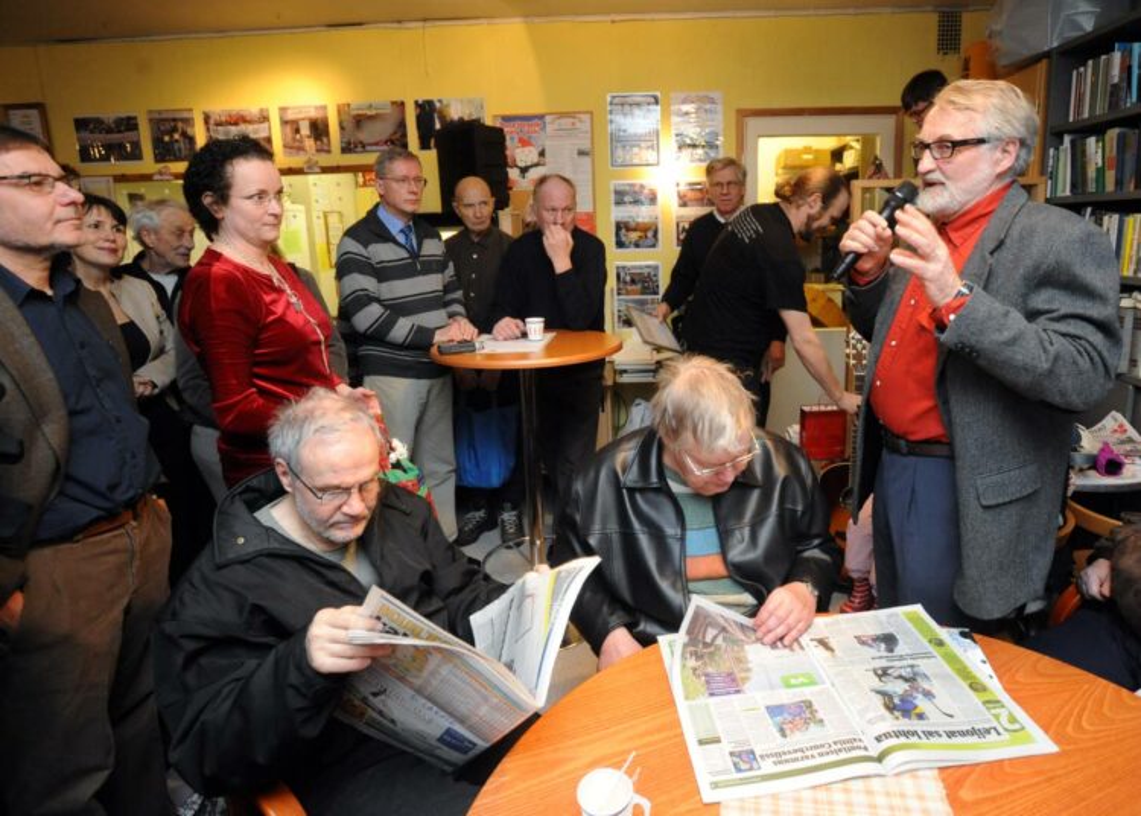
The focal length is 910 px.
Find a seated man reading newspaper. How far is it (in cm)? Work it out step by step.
Position in the image: (697, 521)
Endpoints: (578, 627), (785, 442)
Size in the image = √((785 − 578)² + (627 − 442)²) = 278 px
Actual size ≈ 53.7 cm
Depth = focal length × actual size ÷ size in the image = 910 × 53.7 ÷ 278 = 175.8 cm
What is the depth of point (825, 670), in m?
1.38
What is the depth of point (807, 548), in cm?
180.5
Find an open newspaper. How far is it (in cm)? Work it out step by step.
Position in the image: (834, 702)
Endpoints: (676, 696), (1044, 733)
Size in the image = √((1044 − 676)² + (733 − 696)²) = 370 px
Actual size ≈ 53.3 cm
Depth = focal length × actual size ÷ size in the image = 910 × 53.3 ÷ 370 = 131.1 cm
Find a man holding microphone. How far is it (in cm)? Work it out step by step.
Position in the image: (977, 364)
Endpoints: (959, 624), (991, 81)
Size in the image = √((991 − 959)² + (624 − 81)²) = 544 px
Actual size ≈ 100.8 cm
Depth = focal length × actual size ÷ size in the image = 910 × 100.8 ÷ 544 = 168.6 cm
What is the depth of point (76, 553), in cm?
172.4
